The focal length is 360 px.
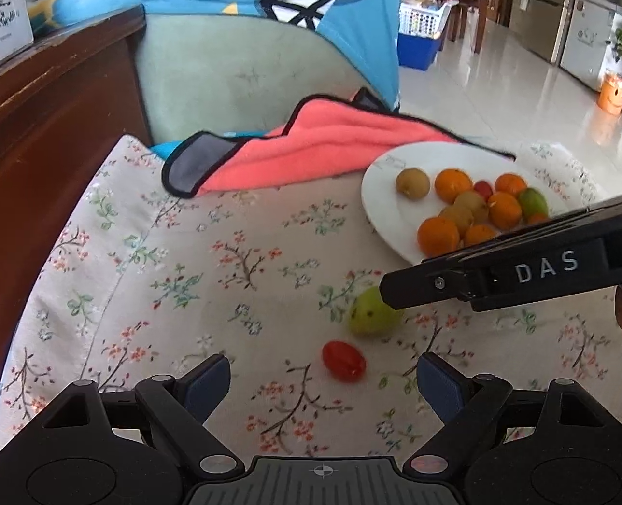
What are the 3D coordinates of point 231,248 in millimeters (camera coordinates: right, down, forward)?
(-61, -3, 270)

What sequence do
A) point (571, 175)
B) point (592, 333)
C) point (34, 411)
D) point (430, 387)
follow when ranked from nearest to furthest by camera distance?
point (430, 387) < point (34, 411) < point (592, 333) < point (571, 175)

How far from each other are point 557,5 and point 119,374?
130.06 inches

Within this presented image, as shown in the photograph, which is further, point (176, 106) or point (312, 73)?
point (176, 106)

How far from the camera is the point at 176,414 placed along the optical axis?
0.247ft

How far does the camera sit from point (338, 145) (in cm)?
33.5

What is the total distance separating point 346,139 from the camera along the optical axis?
33.6 centimetres

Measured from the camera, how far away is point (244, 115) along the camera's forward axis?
16.44 inches

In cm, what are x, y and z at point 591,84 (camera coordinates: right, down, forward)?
(194.9, -123.1, 176.8)

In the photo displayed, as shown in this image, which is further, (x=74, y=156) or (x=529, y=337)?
(x=74, y=156)

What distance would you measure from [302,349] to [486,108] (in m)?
1.453

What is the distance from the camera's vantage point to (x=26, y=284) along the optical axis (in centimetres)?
20.1

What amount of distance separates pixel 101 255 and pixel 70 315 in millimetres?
59

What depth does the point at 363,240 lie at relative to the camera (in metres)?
0.276

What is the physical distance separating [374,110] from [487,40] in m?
2.979

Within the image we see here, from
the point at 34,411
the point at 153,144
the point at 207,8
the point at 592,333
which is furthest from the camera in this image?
the point at 153,144

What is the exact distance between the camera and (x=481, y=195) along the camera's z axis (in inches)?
11.20

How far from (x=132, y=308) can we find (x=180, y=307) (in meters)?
0.039

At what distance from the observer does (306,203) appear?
31.1cm

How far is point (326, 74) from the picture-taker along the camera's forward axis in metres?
0.376

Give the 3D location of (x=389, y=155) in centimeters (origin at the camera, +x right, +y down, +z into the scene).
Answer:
(7.4, -9.3, 33.2)

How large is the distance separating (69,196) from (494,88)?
1826 mm

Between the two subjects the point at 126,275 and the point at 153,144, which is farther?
the point at 153,144
